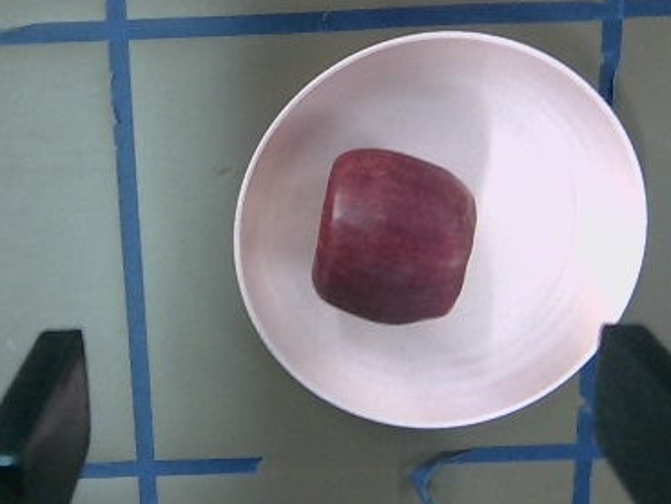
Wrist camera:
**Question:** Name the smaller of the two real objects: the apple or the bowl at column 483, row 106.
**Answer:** the apple

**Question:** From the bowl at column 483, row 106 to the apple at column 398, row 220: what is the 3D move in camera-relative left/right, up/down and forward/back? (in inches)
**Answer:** 2.0 in left, then 2.0 in down, then 2.3 in back

